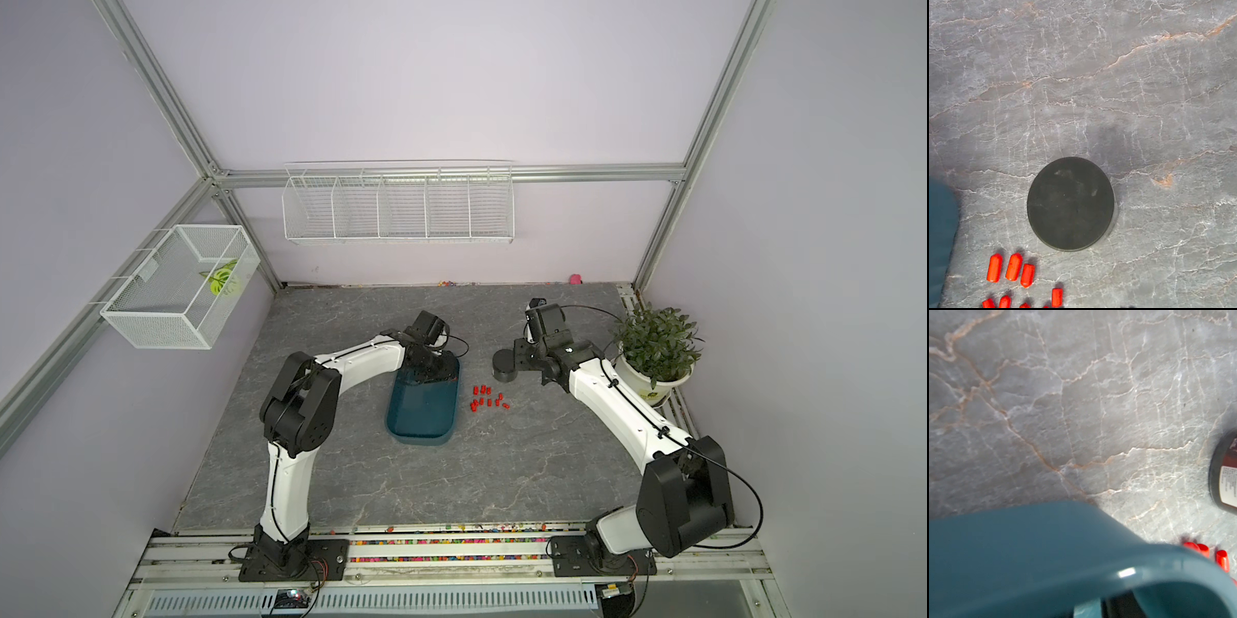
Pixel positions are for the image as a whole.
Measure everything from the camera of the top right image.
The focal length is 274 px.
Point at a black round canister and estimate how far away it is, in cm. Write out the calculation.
Pixel: (1070, 209)
Edges: (1055, 159), (1085, 248)
Size in pixels = sqrt((1085 - 1055)**2 + (248 - 159)**2) = 94 px
True size ~ 6.8 cm
Depth = focal length * true size / size in pixels = 274 * 6.8 / 94 = 19.8 cm
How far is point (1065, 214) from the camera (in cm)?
21.0
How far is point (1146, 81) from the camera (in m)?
0.289
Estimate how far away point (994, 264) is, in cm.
26.0
